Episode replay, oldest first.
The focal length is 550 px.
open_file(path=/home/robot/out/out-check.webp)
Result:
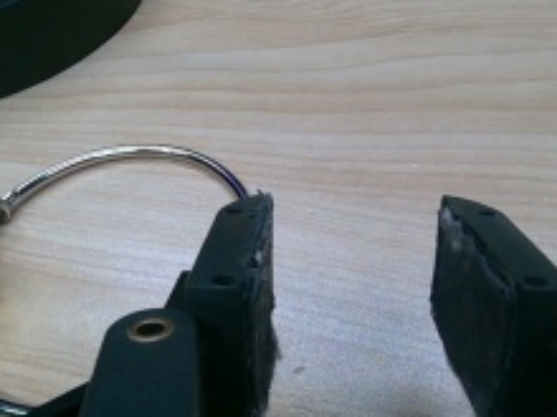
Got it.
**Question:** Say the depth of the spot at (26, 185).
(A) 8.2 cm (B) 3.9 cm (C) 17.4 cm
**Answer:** C

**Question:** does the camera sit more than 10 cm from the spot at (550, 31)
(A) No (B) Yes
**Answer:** B

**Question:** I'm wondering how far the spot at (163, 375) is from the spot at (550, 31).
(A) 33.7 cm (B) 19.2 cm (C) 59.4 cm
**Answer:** B

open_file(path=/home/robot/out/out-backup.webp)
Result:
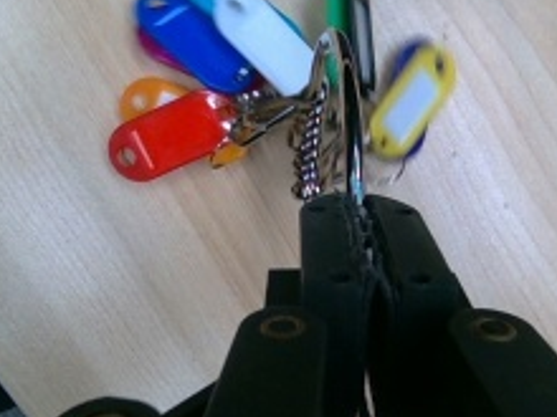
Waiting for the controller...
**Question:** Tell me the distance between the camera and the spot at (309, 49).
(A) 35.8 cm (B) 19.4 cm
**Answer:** B

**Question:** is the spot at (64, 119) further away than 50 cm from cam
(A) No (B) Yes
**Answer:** A

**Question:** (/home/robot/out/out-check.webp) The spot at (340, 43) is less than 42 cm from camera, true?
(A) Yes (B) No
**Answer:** A

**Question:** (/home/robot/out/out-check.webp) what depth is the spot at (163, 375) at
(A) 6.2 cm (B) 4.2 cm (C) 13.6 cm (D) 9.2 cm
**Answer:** A

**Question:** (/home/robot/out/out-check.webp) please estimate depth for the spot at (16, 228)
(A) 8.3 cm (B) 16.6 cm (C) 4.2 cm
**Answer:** B

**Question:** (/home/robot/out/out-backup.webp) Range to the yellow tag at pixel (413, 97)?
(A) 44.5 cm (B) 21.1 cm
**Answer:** B

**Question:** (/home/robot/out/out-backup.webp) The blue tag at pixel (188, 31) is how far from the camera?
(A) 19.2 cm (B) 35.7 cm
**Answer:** A

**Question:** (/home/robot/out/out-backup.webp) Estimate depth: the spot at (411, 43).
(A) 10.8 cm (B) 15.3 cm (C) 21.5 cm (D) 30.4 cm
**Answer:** C

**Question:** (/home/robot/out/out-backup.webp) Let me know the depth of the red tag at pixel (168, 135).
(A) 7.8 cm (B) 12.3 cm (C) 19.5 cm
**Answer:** C

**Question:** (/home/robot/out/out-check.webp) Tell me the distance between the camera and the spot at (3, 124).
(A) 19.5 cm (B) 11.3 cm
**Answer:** A

